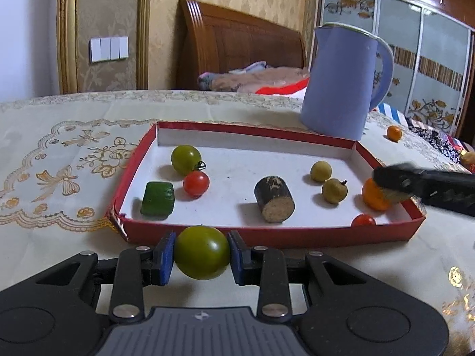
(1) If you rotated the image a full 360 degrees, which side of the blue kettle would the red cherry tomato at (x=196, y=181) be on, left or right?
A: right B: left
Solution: B
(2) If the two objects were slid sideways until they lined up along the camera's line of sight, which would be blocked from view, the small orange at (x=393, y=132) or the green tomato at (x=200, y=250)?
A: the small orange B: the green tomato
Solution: A
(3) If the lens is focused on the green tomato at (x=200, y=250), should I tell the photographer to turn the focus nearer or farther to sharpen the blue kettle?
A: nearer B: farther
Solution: B
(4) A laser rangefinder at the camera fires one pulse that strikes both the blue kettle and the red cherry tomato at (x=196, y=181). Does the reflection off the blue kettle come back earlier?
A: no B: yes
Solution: A
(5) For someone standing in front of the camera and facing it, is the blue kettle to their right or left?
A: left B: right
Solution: A
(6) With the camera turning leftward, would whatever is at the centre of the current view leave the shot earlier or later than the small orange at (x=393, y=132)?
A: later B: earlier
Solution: A
